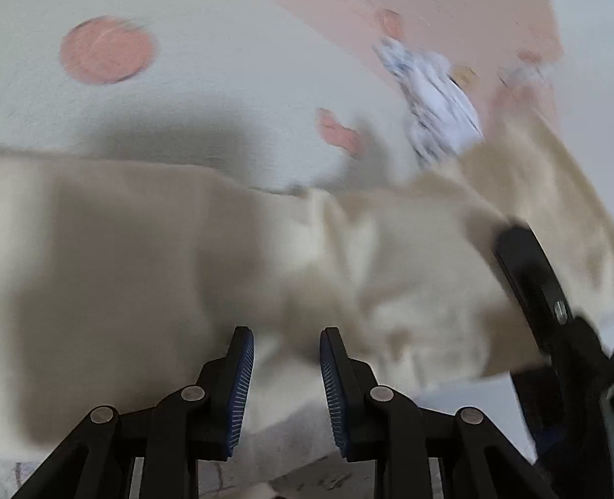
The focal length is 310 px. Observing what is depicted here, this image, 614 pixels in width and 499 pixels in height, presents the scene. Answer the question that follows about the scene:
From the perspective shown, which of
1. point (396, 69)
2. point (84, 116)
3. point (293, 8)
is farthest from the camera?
point (396, 69)

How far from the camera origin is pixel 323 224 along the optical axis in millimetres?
153

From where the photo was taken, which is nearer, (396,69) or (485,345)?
(485,345)

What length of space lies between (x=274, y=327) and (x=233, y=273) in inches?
1.13

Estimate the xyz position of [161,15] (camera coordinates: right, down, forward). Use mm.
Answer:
(-90, -150, 136)

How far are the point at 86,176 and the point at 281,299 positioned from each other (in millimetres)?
103

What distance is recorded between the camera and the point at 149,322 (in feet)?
0.337

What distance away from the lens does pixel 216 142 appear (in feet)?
0.532

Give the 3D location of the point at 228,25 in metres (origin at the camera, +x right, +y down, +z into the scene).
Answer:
(-0.054, -0.164, 0.174)

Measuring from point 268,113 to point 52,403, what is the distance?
0.204 metres

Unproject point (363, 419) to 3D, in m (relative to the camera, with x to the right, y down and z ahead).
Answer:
(0.016, 0.045, 0.072)

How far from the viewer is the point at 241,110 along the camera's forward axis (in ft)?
0.576

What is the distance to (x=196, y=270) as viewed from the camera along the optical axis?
0.119 metres

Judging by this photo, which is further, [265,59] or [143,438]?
[265,59]

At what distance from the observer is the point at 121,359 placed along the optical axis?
0.305 feet

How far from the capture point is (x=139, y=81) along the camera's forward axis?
12.9 cm

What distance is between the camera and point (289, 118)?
0.206 metres

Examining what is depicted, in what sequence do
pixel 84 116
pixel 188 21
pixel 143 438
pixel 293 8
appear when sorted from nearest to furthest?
pixel 143 438 < pixel 84 116 < pixel 188 21 < pixel 293 8

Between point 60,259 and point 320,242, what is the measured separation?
0.119m

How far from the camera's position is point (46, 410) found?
7.1 cm

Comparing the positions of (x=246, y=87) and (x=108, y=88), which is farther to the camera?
(x=246, y=87)

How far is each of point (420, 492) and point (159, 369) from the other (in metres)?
0.095

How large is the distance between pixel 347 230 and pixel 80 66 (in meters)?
0.169
